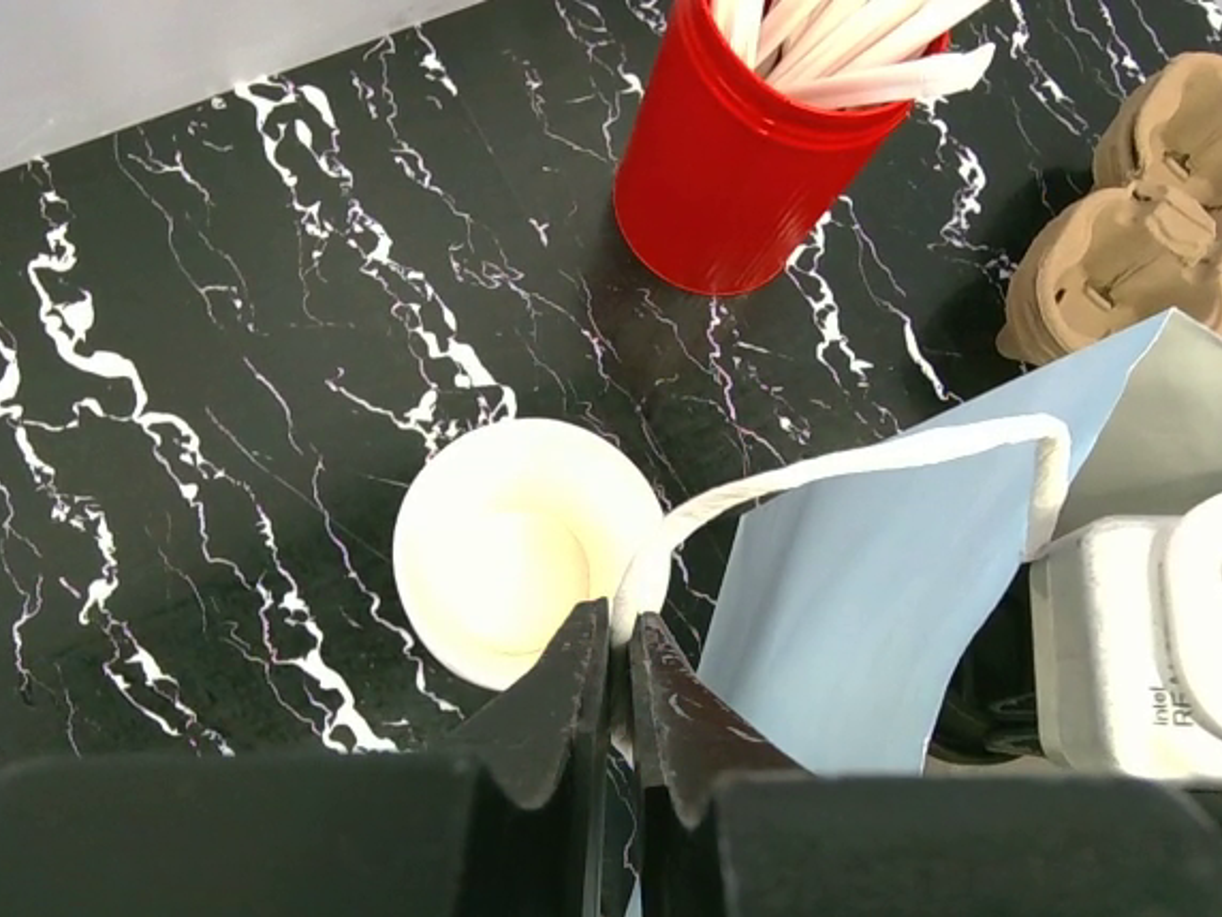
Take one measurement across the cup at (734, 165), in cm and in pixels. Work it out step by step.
Physical size ≈ 9.5 cm
Edges: (639, 116), (825, 211)
Size in pixels = sqrt((825 - 639)^2 + (211 - 116)^2) = 209 px
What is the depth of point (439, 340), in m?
0.415
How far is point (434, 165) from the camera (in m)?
0.430
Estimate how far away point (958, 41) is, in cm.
51.5
